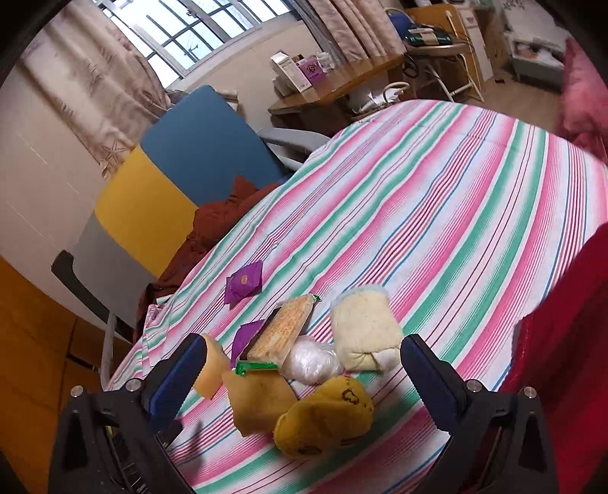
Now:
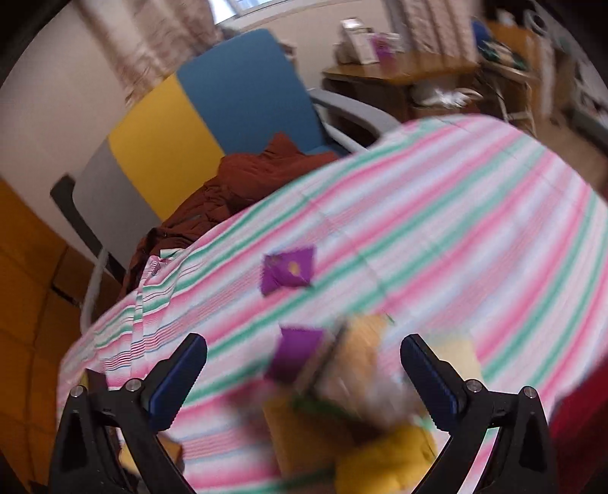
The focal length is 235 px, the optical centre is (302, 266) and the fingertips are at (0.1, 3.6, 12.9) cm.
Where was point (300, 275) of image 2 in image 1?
[250, 284]
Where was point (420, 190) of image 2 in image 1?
[339, 189]
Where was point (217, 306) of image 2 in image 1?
[199, 327]
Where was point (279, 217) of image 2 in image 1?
[236, 247]
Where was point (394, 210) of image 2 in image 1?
[318, 212]
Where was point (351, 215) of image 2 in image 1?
[286, 228]
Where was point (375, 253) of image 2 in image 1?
[305, 251]
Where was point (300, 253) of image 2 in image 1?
[248, 267]
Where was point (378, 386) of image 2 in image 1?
[307, 350]
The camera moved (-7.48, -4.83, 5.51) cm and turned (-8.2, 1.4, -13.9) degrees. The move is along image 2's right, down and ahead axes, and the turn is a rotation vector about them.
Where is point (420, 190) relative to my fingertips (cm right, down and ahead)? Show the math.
Same point in image 1: (339, 189)
Lens distortion: too large to triangulate
Estimated depth: about 26.7 cm
Right of the camera: about 15.3 cm
Down from the camera: about -9.9 cm
From the fingertips = (right, down, depth) - fingertips = (15.3, -9.9, 26.7) - (0.1, 3.6, 12.9) = (15.2, -13.5, 13.8) cm
Between the fingers? no
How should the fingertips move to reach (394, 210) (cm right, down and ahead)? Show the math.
Same point in image 1: (318, 212)
Lens distortion: too large to triangulate
Estimated depth: about 26.6 cm
Right of the camera: about 11.2 cm
Down from the camera: about -6.8 cm
From the fingertips = (right, down, depth) - fingertips = (11.2, -6.8, 26.6) - (0.1, 3.6, 12.9) = (11.1, -10.4, 13.7) cm
Between the fingers? no
